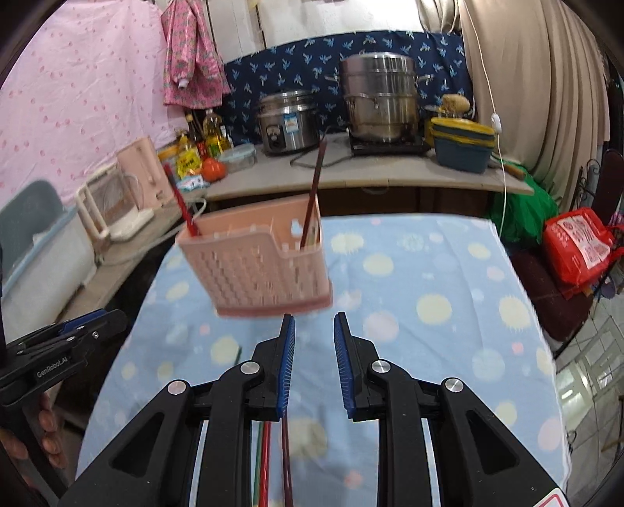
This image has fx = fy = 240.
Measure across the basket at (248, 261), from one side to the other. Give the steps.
Actual size ≈ 15.7 cm
Opposite edges: (244, 206), (263, 316)
Size in the image = √((263 - 244)² + (316 - 206)²) = 112 px
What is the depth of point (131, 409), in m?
0.230
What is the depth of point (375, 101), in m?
0.617
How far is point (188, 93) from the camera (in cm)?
83.5
